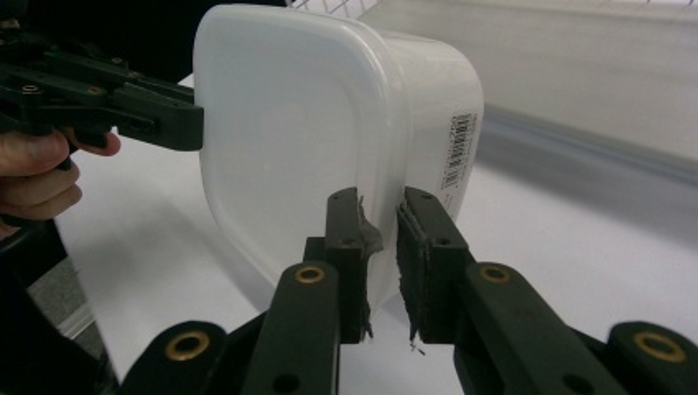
the depth at the point at x=418, y=348? (in millimetres) A rough figure will do. Answer in a sentence. The point at x=418, y=348 sits 185 mm from the camera.
Work out how far the point at x=160, y=186 is from the camera's viewpoint. (in millimetres) A rough figure will do. Answer in a sentence. From where the picture was taken, the point at x=160, y=186 is about 336 mm away.
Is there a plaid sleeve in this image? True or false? False.
